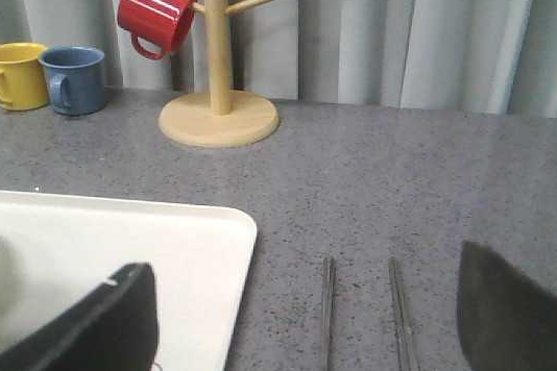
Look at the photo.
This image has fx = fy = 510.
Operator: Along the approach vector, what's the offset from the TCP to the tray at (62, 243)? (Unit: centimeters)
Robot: around 28.3 centimeters
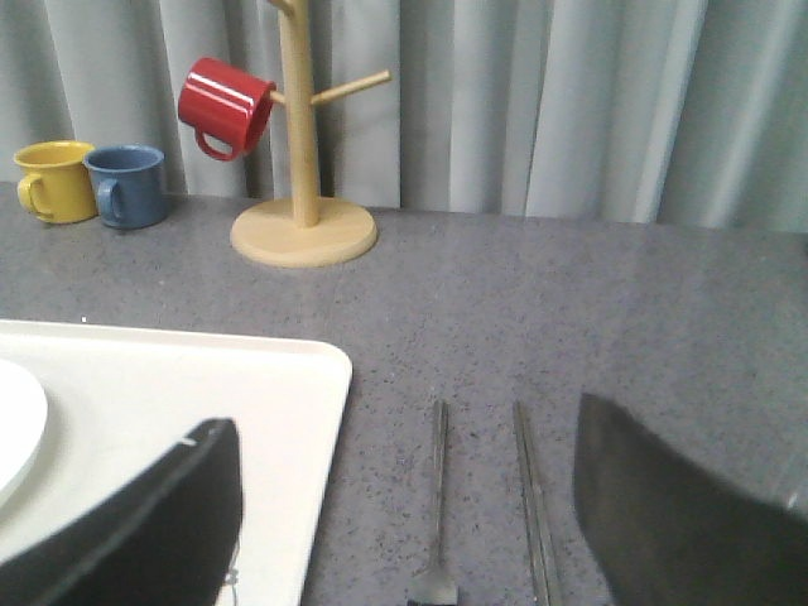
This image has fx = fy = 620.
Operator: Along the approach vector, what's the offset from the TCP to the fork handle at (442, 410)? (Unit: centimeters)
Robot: around 27.2 centimeters
